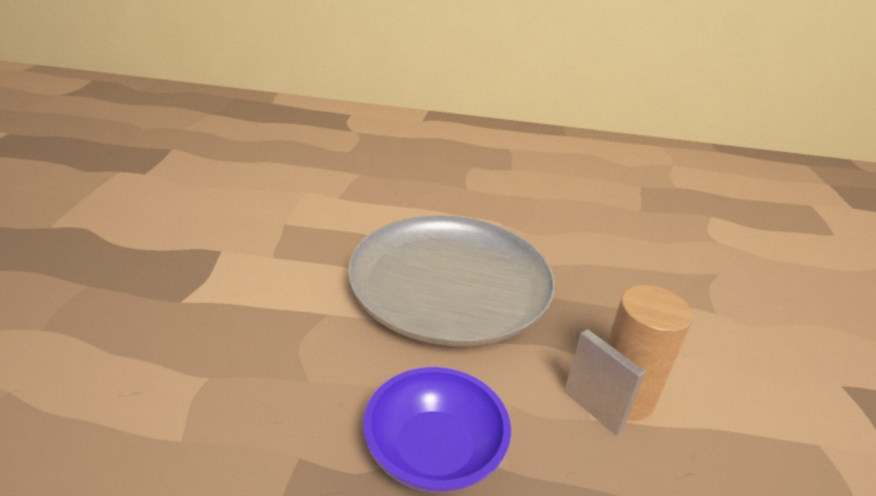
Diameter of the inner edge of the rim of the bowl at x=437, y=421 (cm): 8.0
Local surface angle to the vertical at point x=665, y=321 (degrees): 90
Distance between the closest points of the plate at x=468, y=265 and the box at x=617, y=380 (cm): 5.0
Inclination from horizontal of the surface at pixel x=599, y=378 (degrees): 90
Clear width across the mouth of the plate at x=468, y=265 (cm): 16.8
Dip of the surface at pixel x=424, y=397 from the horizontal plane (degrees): 39
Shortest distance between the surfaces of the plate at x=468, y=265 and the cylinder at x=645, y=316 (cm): 5.7
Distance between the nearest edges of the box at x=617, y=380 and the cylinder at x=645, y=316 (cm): 0.4
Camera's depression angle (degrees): 35
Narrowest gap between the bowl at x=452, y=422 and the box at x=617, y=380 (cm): 6.0
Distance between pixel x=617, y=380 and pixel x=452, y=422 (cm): 10.8
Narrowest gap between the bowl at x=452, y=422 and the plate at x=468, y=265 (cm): 3.1
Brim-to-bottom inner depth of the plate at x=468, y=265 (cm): 1.5
